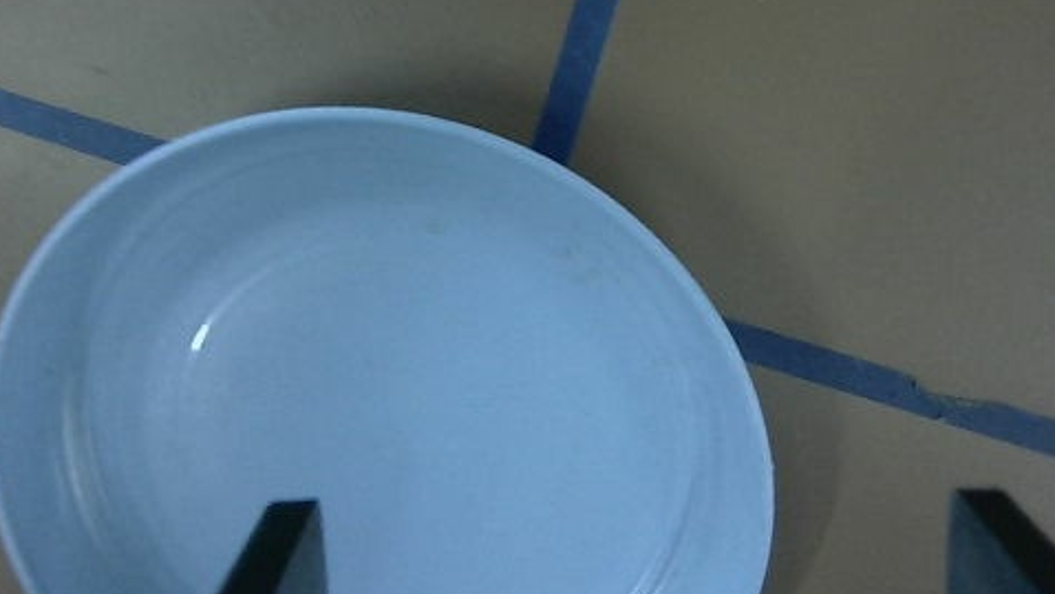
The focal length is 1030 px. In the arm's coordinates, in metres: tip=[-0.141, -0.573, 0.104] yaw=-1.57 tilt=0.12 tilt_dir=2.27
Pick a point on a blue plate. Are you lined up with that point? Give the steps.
Blue plate: at (380, 314)
Spot straight below the gripper: (638, 321)
Error right in the image ~ -0.065 m
Error up in the image ~ -0.003 m
Image right, in the arm's axes = (cos(yaw), sin(yaw)) = (cos(-1.57), sin(-1.57)) = (0.001, -1.000)
Image up, in the arm's axes = (-sin(yaw), cos(yaw)) = (1.000, 0.001)
Move = error right * image right + error up * image up = -0.065 * (0.001, -1.000) + (-0.003) * (1.000, 0.001) = (-0.003, 0.065) m
Target = tip + move = (-0.141, -0.573) + (-0.003, 0.065) = (-0.144, -0.508) m
Distance to move = sqrt((-0.003)**2 + 0.065**2) = 0.065 m
Lined up (within 0.02 m)? 0.065 >= 0.02, so no
